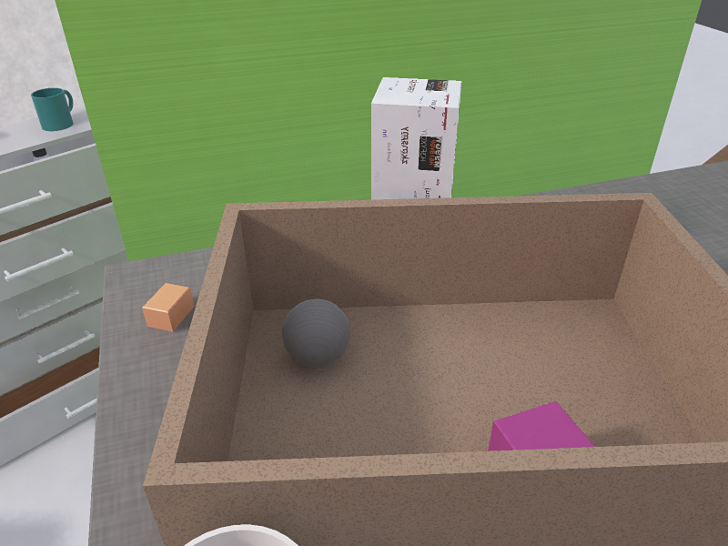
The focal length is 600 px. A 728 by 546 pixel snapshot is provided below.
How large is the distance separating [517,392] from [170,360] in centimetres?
31.7

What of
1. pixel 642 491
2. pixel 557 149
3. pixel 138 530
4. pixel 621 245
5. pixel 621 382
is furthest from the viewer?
pixel 557 149

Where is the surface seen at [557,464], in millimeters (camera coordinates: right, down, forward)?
(103, 102, 318)

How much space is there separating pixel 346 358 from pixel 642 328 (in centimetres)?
28.1

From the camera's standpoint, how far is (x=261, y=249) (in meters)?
0.57

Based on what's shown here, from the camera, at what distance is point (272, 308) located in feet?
2.00

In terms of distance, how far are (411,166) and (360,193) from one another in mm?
508

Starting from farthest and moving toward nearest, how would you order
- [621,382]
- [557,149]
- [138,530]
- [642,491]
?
1. [557,149]
2. [621,382]
3. [138,530]
4. [642,491]

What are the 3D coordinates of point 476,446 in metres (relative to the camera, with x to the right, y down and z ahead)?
(0.089, 0.137, 0.471)

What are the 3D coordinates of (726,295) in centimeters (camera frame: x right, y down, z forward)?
(26.6, 1.6, 43.8)

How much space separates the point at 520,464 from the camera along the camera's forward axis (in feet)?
1.04

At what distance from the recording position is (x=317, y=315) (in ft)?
1.68

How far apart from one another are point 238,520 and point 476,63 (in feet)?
2.79

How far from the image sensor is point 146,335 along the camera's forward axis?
589 mm

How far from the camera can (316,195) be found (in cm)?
102.7

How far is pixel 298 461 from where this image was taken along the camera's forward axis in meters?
0.32

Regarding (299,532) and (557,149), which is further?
(557,149)

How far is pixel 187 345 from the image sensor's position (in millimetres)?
396

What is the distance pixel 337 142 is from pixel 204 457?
687 mm

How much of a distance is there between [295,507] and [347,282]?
0.29 metres

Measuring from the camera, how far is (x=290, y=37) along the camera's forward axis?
34.22 inches
